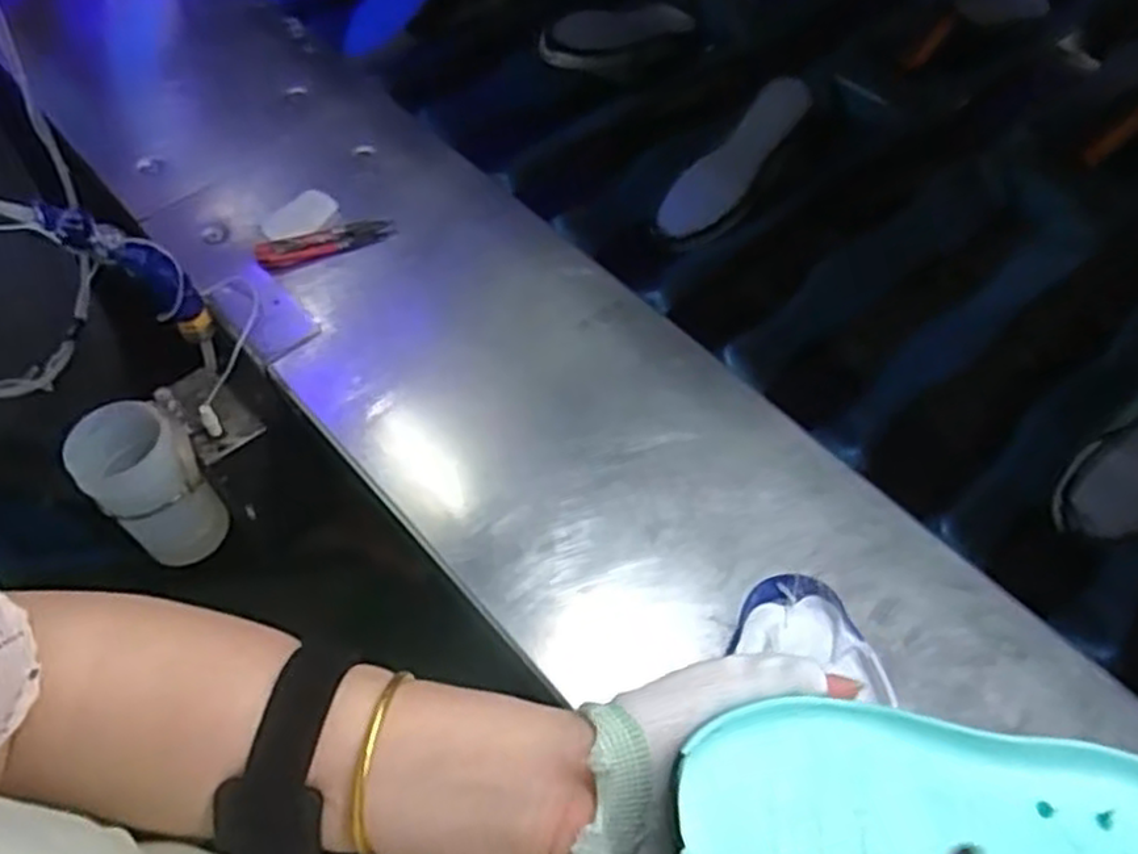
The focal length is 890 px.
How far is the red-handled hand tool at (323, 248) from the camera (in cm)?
67.7
